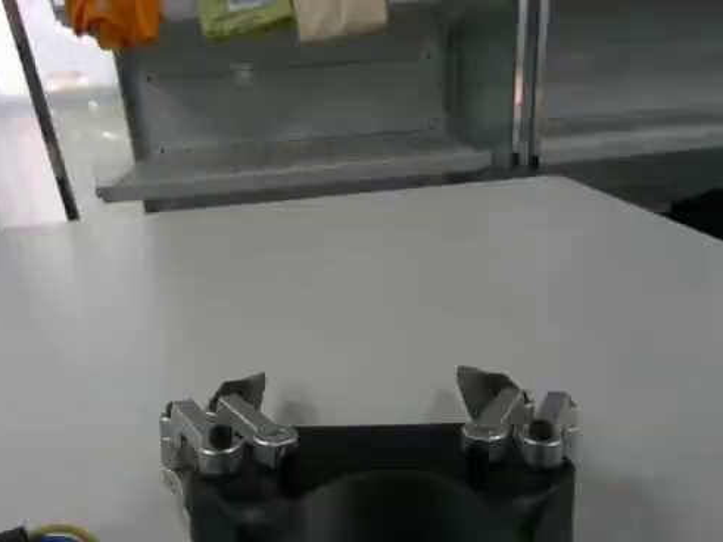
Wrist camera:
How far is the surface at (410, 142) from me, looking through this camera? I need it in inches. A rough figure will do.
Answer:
~52 in.
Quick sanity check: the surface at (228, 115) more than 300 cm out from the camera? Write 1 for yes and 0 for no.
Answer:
0
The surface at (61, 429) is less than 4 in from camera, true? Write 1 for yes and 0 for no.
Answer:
0
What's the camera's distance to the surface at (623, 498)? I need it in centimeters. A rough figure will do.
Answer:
~17 cm.
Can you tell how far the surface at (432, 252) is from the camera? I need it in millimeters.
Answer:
~408 mm.
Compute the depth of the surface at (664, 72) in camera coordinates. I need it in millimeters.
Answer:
~1463 mm.
